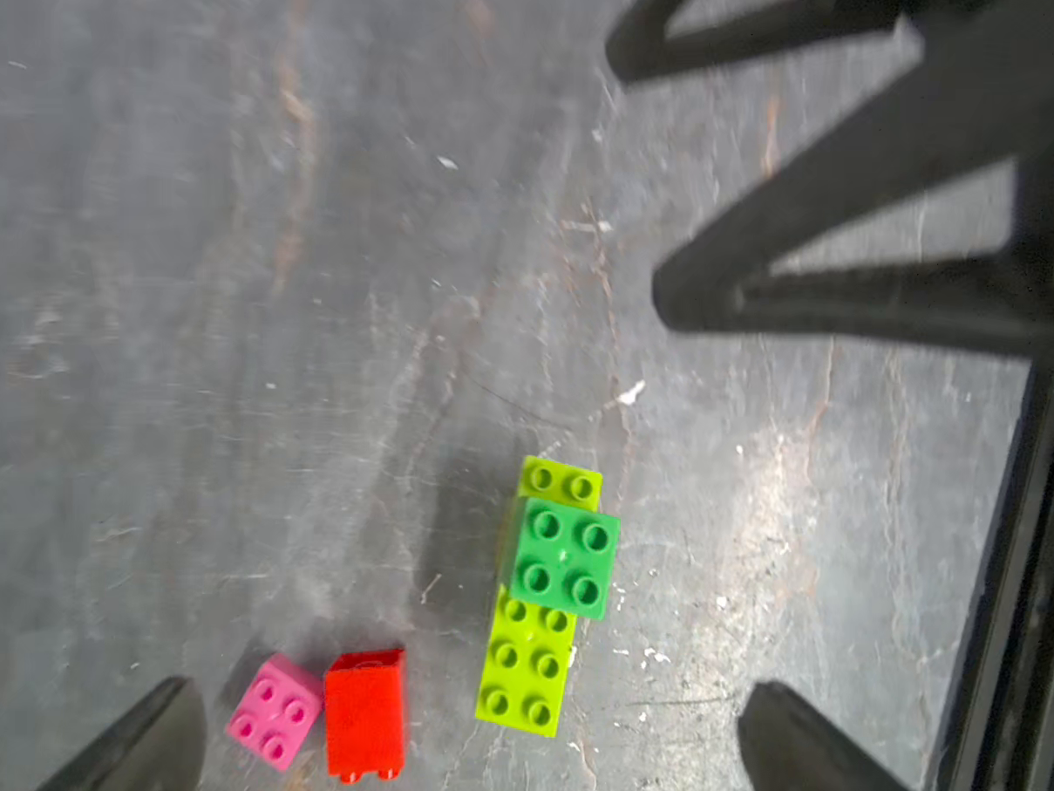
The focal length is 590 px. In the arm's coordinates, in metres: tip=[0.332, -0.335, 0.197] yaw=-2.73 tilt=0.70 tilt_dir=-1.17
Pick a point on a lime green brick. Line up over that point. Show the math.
Lime green brick: at (530, 647)
Where the gripper would land: (472, 606)
Error right in the picture ≈ 0.022 m
Error up in the picture ≈ -0.009 m
Picture right, in the arm's axes = (cos(yaw), sin(yaw)) = (cos(-2.73), sin(-2.73)) = (-0.916, -0.400)
Picture up, in the arm's axes = (-sin(yaw), cos(yaw)) = (0.400, -0.916)
Move = error right * picture right + error up * picture up = 0.022 * (-0.916, -0.400) + (-0.009) * (0.400, -0.916) = (-0.024, -0.001) m
Goal = tip + move = (0.332, -0.335) + (-0.024, -0.001) = (0.308, -0.336) m
Distance to move = sqrt((-0.024)^2 + (-0.001)^2) = 0.024 m
Lined up already (within 0.02 m)? 0.024 >= 0.02, so no
